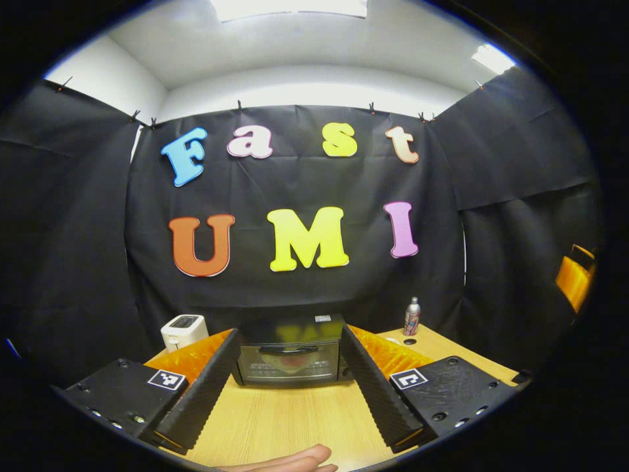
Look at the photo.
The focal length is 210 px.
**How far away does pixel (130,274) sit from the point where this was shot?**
24.5 in

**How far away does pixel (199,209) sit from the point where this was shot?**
30.7 in

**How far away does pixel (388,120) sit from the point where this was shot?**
38.2 in

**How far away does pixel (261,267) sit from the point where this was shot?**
30.3 in

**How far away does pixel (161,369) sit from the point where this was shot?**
2.4 in

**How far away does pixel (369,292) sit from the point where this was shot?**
32.1 in

